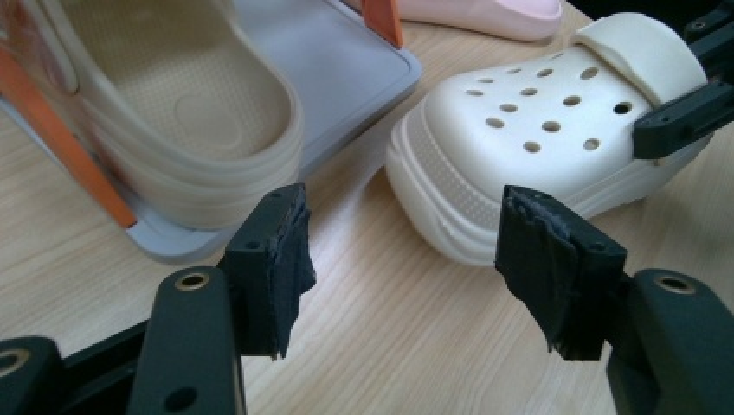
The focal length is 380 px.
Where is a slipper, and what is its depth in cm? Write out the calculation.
Position in the image: (523, 125)
Endpoints: (400, 201), (701, 69)
Size in pixels = √((701 - 400)² + (201 - 69)²) = 329 px
Physical size ≈ 15.9 cm
Depth = focal length · physical size / size in pixels = 380 · 15.9 / 329 = 18.4 cm
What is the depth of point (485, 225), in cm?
16.3
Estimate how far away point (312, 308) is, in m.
0.198
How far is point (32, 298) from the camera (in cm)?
16.8
